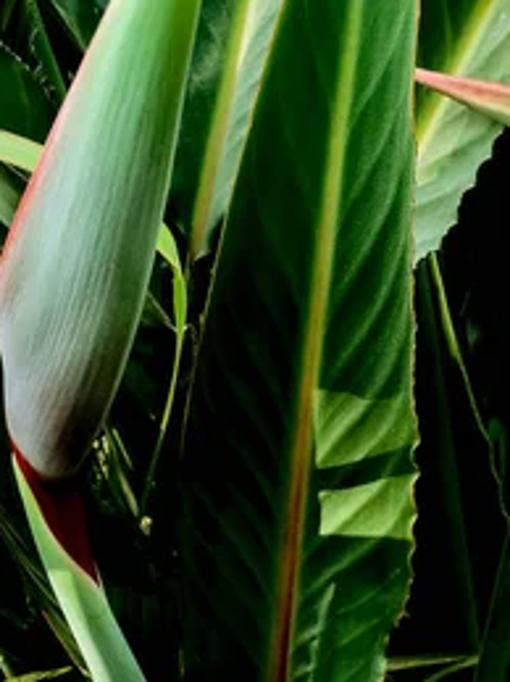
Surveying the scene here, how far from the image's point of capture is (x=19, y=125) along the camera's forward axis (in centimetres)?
36

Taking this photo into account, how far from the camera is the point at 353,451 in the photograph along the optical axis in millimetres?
344

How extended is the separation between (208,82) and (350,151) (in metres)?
0.18

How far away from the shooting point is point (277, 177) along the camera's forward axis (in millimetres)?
317

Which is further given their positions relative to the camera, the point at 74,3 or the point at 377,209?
the point at 74,3

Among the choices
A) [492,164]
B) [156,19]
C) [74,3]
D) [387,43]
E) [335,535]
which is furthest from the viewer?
[74,3]

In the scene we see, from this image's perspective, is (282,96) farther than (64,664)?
No

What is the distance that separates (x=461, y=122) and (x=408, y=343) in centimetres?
9

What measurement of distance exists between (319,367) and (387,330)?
0.07 feet

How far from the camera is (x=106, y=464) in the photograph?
528 millimetres

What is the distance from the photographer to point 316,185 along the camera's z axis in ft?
1.03

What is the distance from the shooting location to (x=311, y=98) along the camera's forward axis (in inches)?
12.1

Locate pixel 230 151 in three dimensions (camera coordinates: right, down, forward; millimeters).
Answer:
(-8, -61, 481)

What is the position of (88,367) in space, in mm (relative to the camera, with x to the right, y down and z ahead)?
(-28, 4, 254)

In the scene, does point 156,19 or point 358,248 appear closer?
point 156,19

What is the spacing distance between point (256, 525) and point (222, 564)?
0.01 meters

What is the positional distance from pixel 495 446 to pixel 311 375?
0.59 feet

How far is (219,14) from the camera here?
0.50 metres

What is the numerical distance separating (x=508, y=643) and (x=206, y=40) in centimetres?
21

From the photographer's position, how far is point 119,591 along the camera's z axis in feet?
1.31

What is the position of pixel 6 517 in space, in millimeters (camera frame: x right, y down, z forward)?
(-58, 41, 353)

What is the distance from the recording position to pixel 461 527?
46 centimetres

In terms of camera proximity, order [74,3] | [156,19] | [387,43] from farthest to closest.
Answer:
[74,3] → [387,43] → [156,19]
